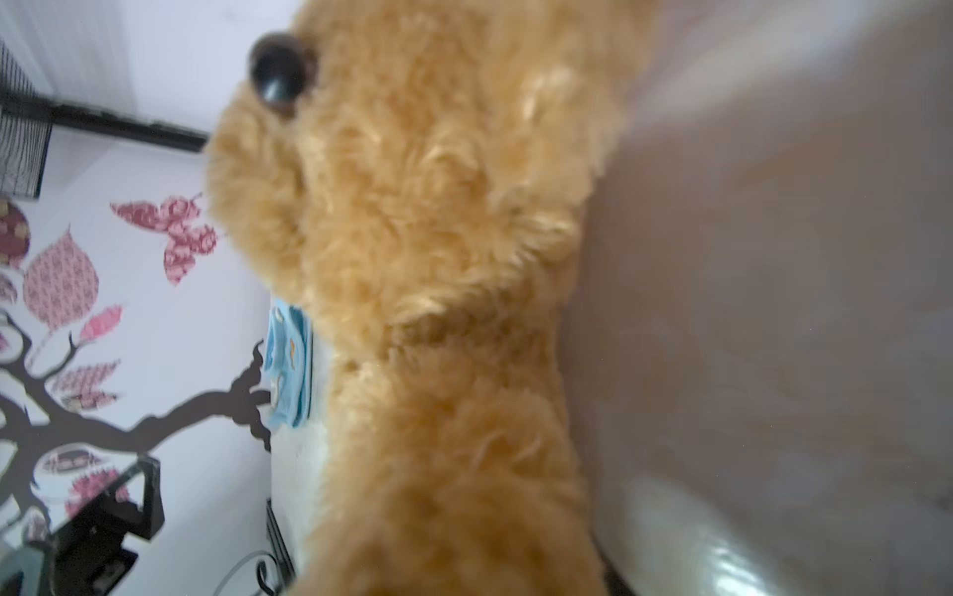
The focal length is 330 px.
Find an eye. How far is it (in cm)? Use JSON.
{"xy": [283, 63], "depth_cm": 8.2}
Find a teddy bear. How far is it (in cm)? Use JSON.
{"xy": [415, 137], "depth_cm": 7.8}
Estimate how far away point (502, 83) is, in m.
0.071
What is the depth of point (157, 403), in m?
0.654
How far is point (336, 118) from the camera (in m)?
0.082
